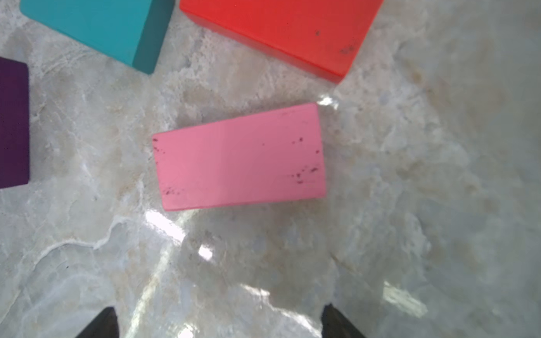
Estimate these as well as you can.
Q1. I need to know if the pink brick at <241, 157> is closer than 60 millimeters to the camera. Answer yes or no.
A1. No.

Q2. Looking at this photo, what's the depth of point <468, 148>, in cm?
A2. Point <468, 148> sits about 9.8 centimeters away.

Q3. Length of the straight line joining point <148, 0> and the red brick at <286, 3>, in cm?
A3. It's about 4.9 centimeters.

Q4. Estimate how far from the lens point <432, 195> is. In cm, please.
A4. Roughly 10.1 centimeters.

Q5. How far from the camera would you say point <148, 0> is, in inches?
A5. Looks like 3.4 inches.

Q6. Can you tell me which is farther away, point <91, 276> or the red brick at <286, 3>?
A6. Point <91, 276> is more distant.

